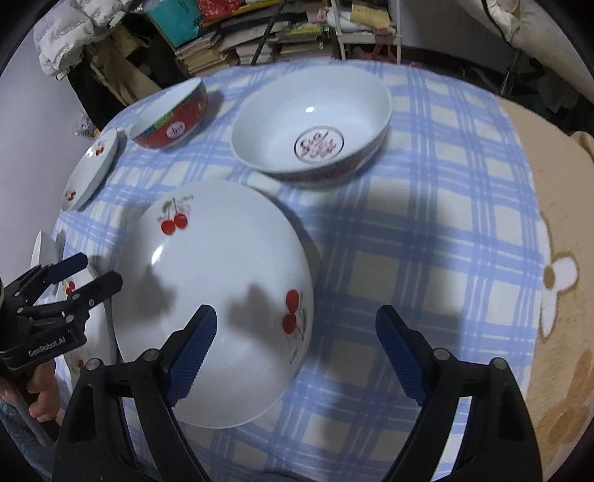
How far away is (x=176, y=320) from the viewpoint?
169 millimetres

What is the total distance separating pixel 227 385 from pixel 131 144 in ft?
1.234

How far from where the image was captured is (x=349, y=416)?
0.376ft

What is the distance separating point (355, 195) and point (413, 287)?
74 millimetres

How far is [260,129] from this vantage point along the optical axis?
0.168m

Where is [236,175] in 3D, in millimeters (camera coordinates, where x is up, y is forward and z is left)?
(62, 190, 53)

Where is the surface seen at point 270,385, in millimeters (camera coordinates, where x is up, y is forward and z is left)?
(-87, 123, 16)

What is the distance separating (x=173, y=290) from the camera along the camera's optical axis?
177 mm

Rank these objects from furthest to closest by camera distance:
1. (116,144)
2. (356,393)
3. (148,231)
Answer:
(116,144)
(148,231)
(356,393)

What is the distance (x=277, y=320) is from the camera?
0.144 meters

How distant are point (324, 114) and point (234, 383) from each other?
0.729 ft

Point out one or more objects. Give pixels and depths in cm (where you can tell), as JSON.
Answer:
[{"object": "brown flowered blanket", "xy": [557, 297]}, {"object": "plate", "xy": [223, 297], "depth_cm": 16.3}]

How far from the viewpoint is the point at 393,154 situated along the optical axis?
156 millimetres

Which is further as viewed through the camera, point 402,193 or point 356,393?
point 402,193

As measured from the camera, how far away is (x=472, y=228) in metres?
0.124

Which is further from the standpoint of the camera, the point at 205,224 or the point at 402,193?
the point at 205,224

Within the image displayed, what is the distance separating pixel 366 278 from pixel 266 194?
100 millimetres

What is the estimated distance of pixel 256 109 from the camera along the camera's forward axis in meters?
0.161
